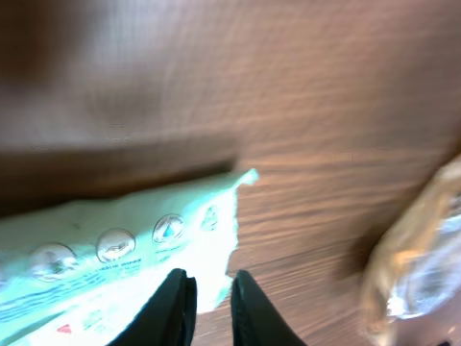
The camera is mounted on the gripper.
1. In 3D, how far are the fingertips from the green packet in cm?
approx 6.1 centimeters
